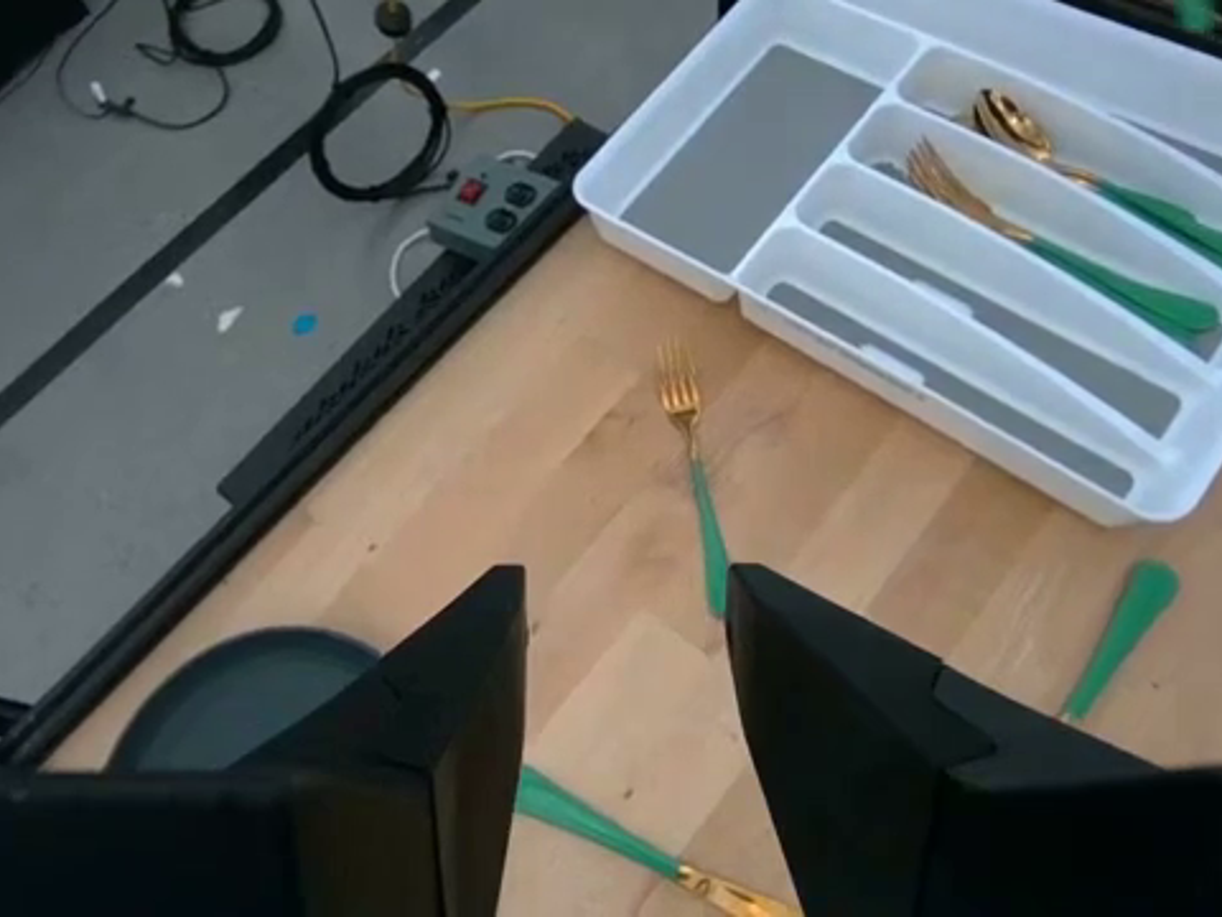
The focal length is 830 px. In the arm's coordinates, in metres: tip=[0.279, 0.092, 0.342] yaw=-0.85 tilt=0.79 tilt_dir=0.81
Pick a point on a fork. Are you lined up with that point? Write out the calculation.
Fork: pixel (696, 485)
Going straight down, the gripper lands at: (629, 791)
Gap right in the picture ≈ 0.047 m
Gap up in the picture ≈ 0.168 m
Picture right, in the arm's axes = (cos(yaw), sin(yaw)) = (cos(-0.85), sin(-0.85)) = (0.660, -0.751)
Picture up, in the arm's axes = (-sin(yaw), cos(yaw)) = (0.751, 0.660)
Move = gap right · picture right + gap up · picture up = 0.047 · (0.660, -0.751) + 0.168 · (0.751, 0.660) = (0.157, 0.076) m
Target = tip + move = (0.279, 0.092) + (0.157, 0.076) = (0.436, 0.168) m
Distance to move = √(0.157² + 0.076²) = 0.174 m
Lined up (within 0.02 m)? 0.174 ≥ 0.02, so no
